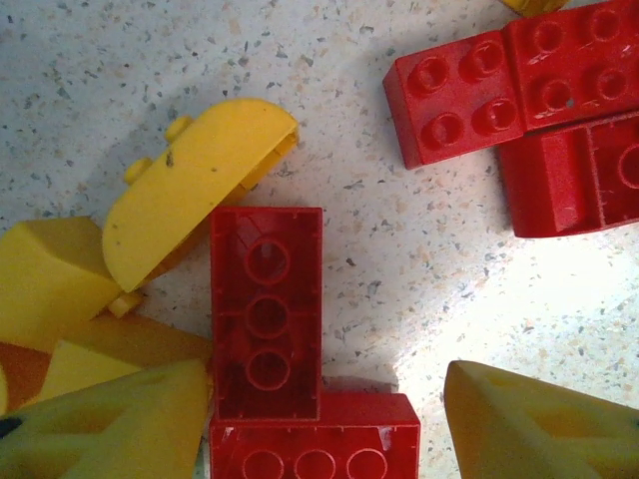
**Question:** Do you think the surface at 95,389 or the surface at 254,425 is closer to the camera? Answer in a sentence.
**Answer:** The surface at 95,389 sits closer.

**Question:** The surface at 167,269 is how far from the camera? (in centimetres) Answer in a sentence.
**Answer:** The depth is 12.6 centimetres.

**Question:** Next: depth of the surface at 394,356 minus depth of the surface at 284,319. (in centimetres) Tell me briefly.
**Answer:** by 2.4 centimetres

**Question:** How far is the surface at 451,304 from me, looking through this camera? (in centimetres) Tell me briefly.
**Answer:** 13.6 centimetres.

**Question:** Please report the distance between the lens and the surface at 227,18. (in centimetres) Tell me briefly.
**Answer:** Looks like 12.5 centimetres.

